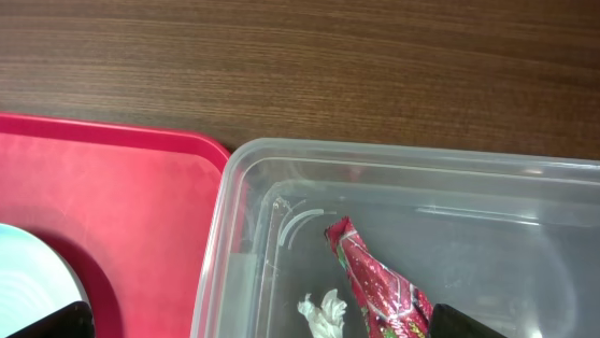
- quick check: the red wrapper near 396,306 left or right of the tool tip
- Right, that's it.
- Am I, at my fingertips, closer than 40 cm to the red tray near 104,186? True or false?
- True.
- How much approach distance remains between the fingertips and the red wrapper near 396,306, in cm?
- 9.3 cm from the fingertips.
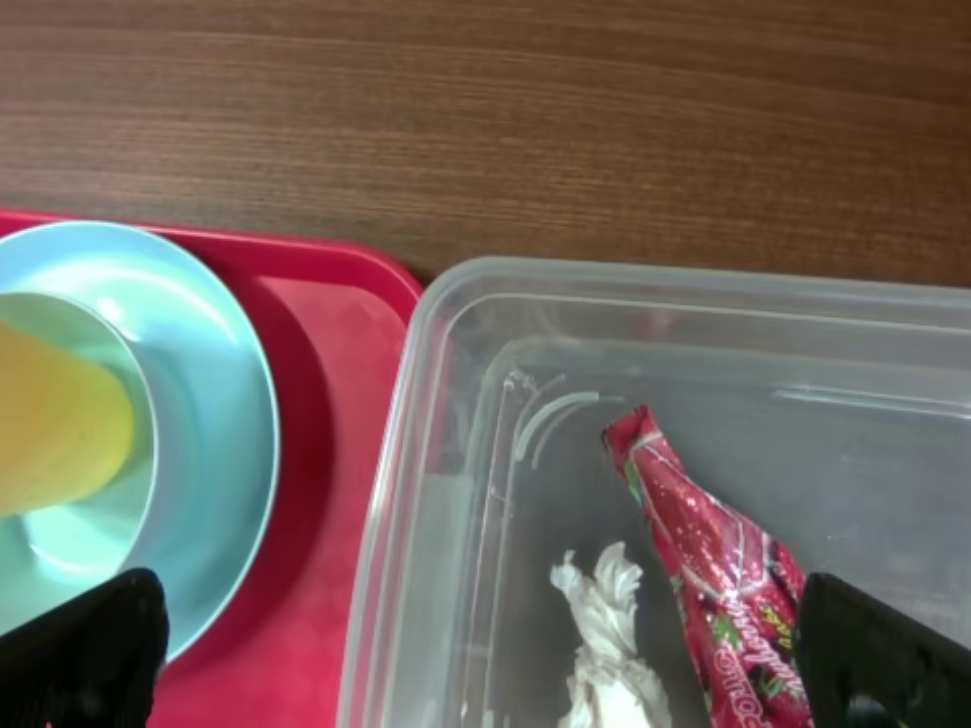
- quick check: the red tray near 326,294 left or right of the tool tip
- Left, that's it.
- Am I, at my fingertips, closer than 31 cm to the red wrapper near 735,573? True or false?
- True.
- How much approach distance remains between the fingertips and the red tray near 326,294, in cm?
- 18.0 cm from the fingertips.
